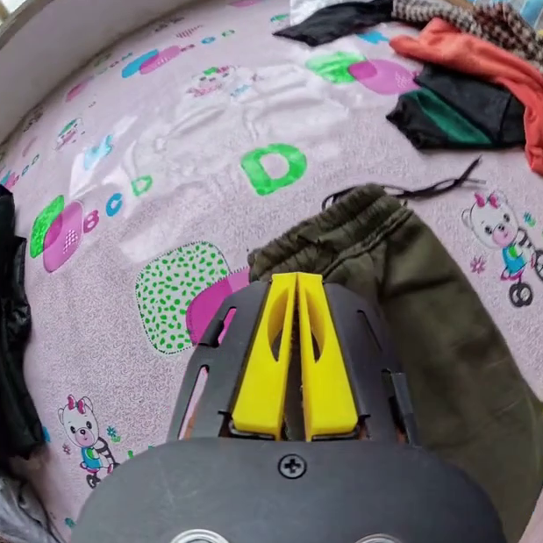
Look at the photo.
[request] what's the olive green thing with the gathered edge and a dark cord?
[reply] a pair of drawstring pants or shorts
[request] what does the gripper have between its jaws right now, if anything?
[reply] it doesn't look like it's holding anything, the yellow jaws are just over the olive green clothing.
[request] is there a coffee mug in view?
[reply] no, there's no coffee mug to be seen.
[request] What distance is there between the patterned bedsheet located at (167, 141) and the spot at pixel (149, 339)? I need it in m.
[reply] approx. 0.343 m
